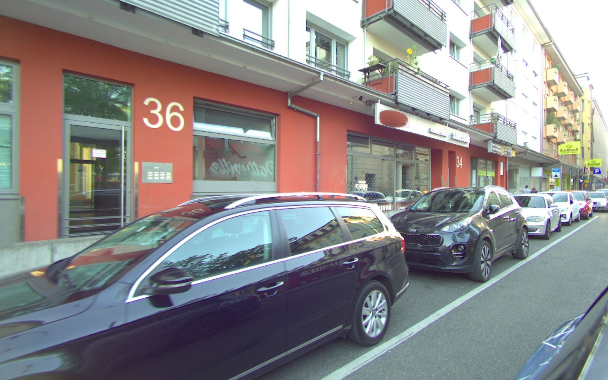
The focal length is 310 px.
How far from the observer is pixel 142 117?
20.0 feet

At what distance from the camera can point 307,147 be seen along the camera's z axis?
9.06 metres

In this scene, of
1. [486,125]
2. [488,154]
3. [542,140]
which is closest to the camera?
[486,125]

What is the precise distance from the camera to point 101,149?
5.77 metres

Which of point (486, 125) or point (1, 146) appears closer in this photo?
point (1, 146)

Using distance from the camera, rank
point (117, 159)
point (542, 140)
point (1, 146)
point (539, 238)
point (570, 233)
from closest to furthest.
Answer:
point (1, 146) → point (117, 159) → point (539, 238) → point (570, 233) → point (542, 140)

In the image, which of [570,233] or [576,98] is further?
[576,98]

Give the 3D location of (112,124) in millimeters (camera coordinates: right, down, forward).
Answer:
(-3488, -1102, 5840)

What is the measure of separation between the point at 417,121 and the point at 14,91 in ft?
34.2

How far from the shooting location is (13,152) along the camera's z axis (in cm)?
492

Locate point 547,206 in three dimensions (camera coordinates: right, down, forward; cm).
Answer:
(823, 63, 1044)

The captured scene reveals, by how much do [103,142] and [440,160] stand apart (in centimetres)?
1428

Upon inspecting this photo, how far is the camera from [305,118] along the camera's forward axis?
355 inches

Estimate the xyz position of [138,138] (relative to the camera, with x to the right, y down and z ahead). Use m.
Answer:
(-3.10, -0.88, 6.02)

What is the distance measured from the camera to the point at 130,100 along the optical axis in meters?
6.03

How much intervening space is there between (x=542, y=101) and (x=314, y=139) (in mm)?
32048

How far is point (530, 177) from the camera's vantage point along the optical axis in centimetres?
2819

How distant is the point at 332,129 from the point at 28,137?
7.23 m

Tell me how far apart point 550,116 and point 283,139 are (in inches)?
1412

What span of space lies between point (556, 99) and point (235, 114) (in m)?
37.1

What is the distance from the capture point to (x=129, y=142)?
605 centimetres

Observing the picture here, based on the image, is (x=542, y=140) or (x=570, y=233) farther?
(x=542, y=140)

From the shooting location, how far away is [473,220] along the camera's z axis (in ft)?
17.7
